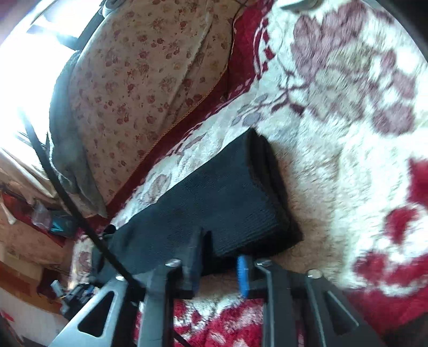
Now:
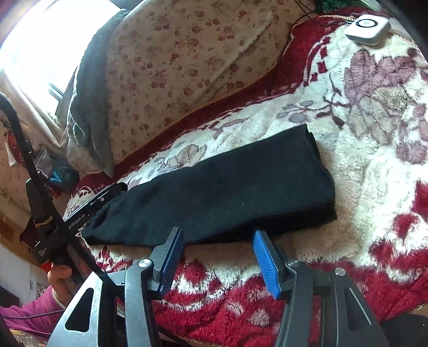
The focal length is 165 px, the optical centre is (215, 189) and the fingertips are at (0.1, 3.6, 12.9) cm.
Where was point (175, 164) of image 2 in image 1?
[148, 199]
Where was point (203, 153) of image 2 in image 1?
[168, 183]
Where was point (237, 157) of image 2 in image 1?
[189, 184]
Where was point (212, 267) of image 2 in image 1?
[190, 300]
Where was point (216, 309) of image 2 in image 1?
[203, 338]
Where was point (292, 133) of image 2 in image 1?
[234, 145]
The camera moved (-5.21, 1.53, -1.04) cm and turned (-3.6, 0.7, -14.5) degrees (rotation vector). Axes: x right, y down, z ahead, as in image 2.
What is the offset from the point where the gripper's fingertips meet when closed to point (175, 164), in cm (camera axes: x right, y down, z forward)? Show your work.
Same point in image 1: (148, 199)
Lens distortion: too large to triangulate
Estimated depth ≈ 29.4 cm
Right of the camera ≈ -7.3 cm
Down from the camera ≈ -4.7 cm
From the fingertips = (right, down, depth) − fingertips = (-7.3, -4.7, 29.4) − (0.1, 3.6, 12.9) = (-7.4, -8.3, 16.5) cm
Between the fingers? no
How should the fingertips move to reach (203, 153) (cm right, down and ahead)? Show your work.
Same point in image 1: (168, 183)
Lens distortion: small
Corrected for the turn = (168, 183) rotated by (3.6, -0.7, 14.5) degrees = (170, 161)
Disparity in x = 170 − 203 = -33 px
Pixels from centre = 170 − 215 = -45 px
Depth = (focal length × move right − pixels from centre × move ahead) / disparity = (165 × (-5.21) − (-45) × (-1.04)) / (-33) = (-859.65 − 46.8) / (-33) = -906.45 / (-33) = 27.5 cm
Right of the camera = (x − centre x) × depth / focal length = (203 − 215) × 27.5 / 165 = -2.0 cm
Down from the camera = (y − centre y) × depth / focal length = (153 − 189) × 27.5 / 165 = -6.0 cm
From the fingertips = (right, down, depth) − fingertips = (-2.0, -6.0, 27.5) − (0.1, 3.6, 12.9) = (-2.1, -9.6, 14.6) cm
Between the fingers? no
